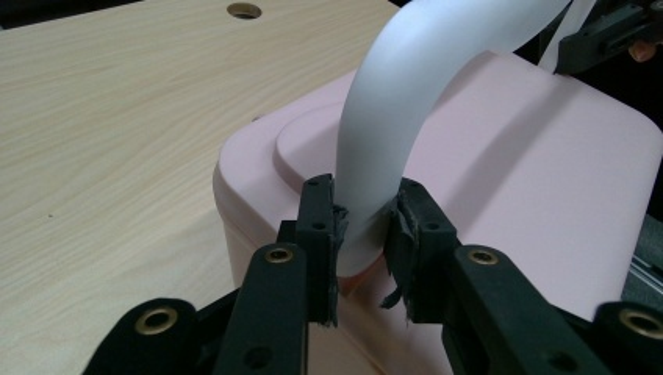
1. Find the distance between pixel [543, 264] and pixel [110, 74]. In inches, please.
16.7 inches
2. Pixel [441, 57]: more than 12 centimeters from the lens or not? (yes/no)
no
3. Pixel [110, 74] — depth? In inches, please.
14.3 inches
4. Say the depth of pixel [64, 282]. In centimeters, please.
23.2 centimeters
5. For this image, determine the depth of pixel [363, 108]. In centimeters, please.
7.6 centimeters
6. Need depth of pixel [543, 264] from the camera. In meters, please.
0.109 meters
